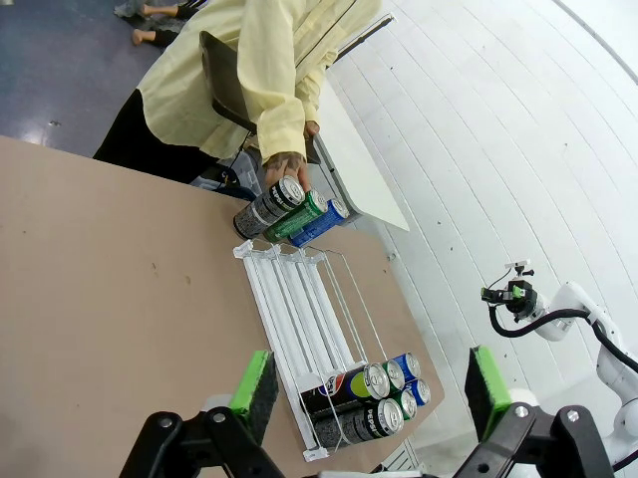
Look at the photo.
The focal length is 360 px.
(1) Does pixel (449, 141) or pixel (615, 276) sit farther from the camera?
Solution: pixel (449, 141)
(2) Nearer to camera: pixel (161, 197), or pixel (480, 39)?
Solution: pixel (161, 197)
(3) From the camera's point of view, is pixel (75, 172) more than 0.2 meters away?
Solution: Yes.
(4) please estimate depth for pixel (592, 261)
(in meters) No need to be exact.
Solution: 1.5
(5) Estimate depth: pixel (510, 78). (in meters) No need to be exact.
Solution: 1.9
(6) How far off is pixel (161, 197) from pixel (615, 276) in meters? No need to be exact.
Solution: 2.0
(7) How much is the distance from pixel (480, 39) to pixel (75, 172) in meters? No need to be exact.
Solution: 2.6
